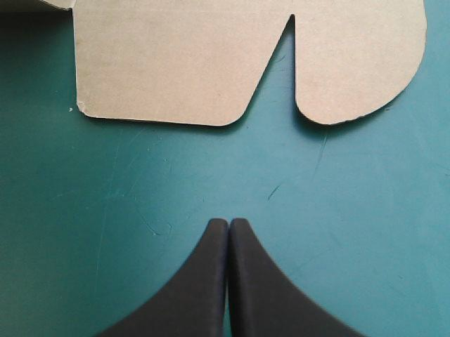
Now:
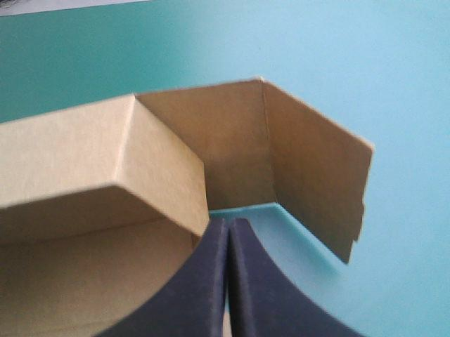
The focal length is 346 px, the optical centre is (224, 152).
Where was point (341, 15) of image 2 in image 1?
out of view
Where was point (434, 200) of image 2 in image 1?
out of view
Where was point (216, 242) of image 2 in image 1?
on the gripper
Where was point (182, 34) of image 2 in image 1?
out of view
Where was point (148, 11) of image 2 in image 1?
out of view
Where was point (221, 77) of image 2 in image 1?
out of view
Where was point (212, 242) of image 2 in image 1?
on the gripper
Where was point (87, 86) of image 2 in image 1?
out of view
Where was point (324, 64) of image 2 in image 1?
out of view
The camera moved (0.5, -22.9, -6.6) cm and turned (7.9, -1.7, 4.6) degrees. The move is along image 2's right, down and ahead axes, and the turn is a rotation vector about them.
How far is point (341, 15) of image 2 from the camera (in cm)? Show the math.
In image 1: out of view, so can't triangulate
Depth by eye: about 54.8 cm
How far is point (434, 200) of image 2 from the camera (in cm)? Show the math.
In image 1: out of view, so can't triangulate
Depth by eye: about 38.8 cm
